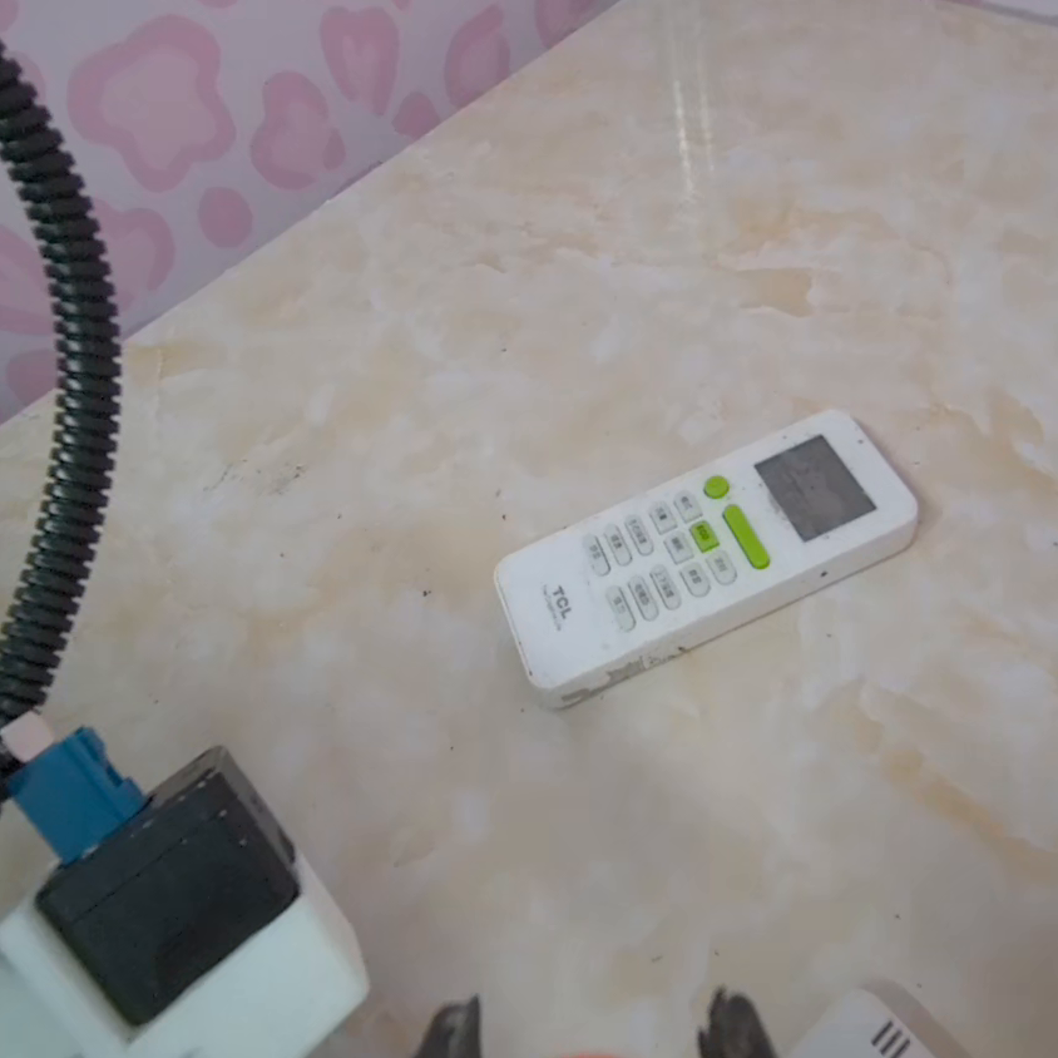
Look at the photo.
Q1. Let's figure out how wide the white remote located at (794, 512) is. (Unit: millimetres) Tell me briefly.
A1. About 56 mm.

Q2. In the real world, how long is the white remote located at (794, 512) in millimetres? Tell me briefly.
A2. 138 mm.

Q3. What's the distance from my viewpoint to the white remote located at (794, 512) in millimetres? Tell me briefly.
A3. 284 mm.

